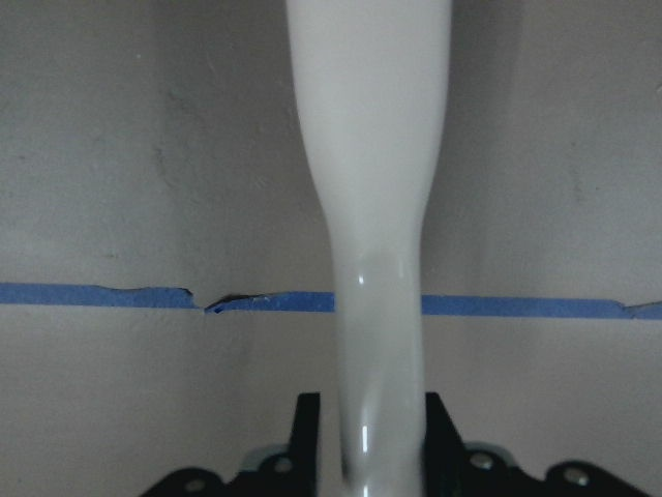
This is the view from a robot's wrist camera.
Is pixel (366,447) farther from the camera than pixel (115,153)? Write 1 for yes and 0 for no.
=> 0
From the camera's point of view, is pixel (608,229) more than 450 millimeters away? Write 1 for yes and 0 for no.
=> 0
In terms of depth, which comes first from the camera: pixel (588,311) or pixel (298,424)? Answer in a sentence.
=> Comparing pixel (588,311) and pixel (298,424), the smaller distance from the camera belongs to pixel (298,424).
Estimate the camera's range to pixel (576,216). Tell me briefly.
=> Pixel (576,216) sits 197 millimeters from the camera.
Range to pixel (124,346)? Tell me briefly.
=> The image puts pixel (124,346) at a depth of 210 millimeters.
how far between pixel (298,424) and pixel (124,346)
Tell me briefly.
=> distance from pixel (298,424) to pixel (124,346) is roughly 111 millimeters
